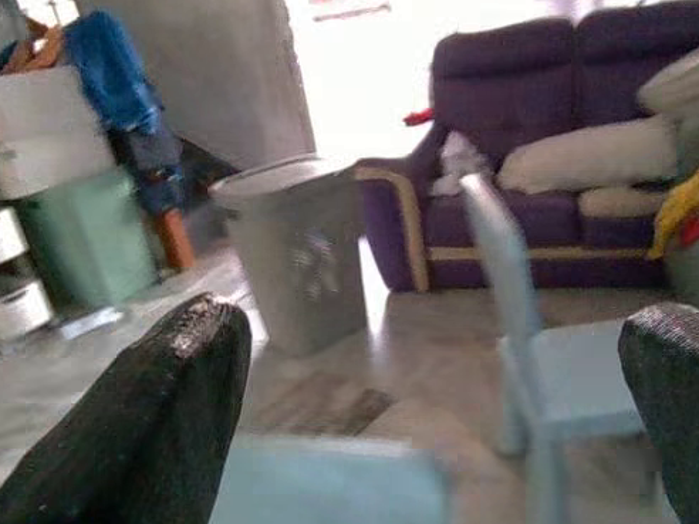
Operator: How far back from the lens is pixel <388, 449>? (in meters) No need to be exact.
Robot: 0.43
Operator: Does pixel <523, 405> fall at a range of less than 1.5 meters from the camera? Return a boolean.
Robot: true
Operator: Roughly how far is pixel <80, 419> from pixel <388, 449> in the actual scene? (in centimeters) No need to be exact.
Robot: 39
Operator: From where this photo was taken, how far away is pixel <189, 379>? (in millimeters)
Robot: 76
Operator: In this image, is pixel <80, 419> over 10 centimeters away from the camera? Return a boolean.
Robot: false
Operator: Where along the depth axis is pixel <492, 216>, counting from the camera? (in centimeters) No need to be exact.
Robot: 85
